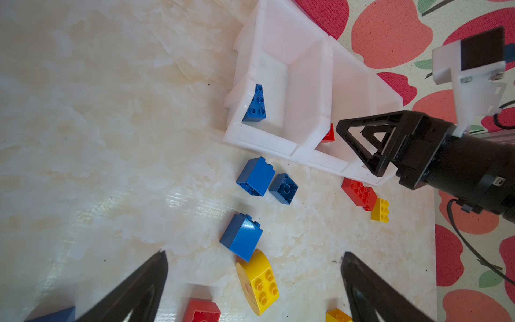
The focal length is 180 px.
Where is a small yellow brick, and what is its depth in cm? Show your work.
Position in the image: (379, 210)
Endpoints: (379, 221), (384, 199)
Size in pixels = √((384 − 379)² + (221 − 199)²) = 23 px
Actual size ≈ 4.7 cm
Distance from the camera = focal length × actual size / size in pixels = 180 × 4.7 / 23 = 36.8 cm
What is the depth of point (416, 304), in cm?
46.3
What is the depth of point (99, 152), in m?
0.179
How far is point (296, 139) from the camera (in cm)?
26.8
